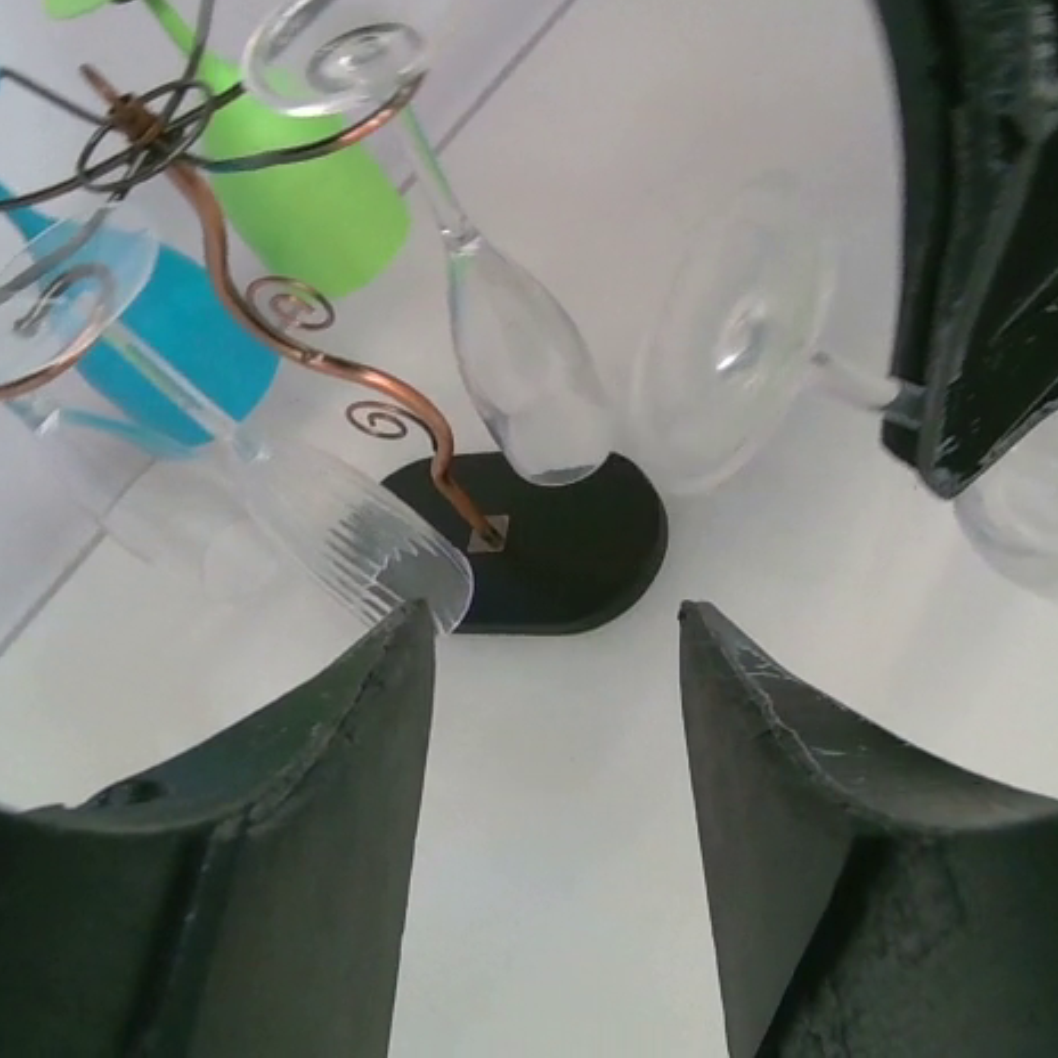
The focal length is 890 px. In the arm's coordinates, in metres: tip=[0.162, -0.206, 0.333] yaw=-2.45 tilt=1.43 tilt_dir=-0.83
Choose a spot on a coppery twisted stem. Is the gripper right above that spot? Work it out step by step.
Coppery twisted stem: at (133, 117)
Spot straight below the gripper: (808, 890)
Gap right in the image ≈ -0.153 m
Gap up in the image ≈ 0.210 m
Image right, in the arm's axes = (cos(yaw), sin(yaw)) = (cos(-2.45), sin(-2.45)) = (-0.770, -0.638)
Image up, in the arm's axes = (-sin(yaw), cos(yaw)) = (0.638, -0.770)
Move = gap right × image right + gap up × image up = -0.153 × (-0.770, -0.638) + 0.210 × (0.638, -0.770) = (0.252, -0.064) m
New position = tip + move = (0.162, -0.206) + (0.252, -0.064) = (0.414, -0.270) m
Distance to move = √(0.252² + (-0.064)²) = 0.260 m
Lined up (within 0.02 m)? 0.260 ≥ 0.02, so no
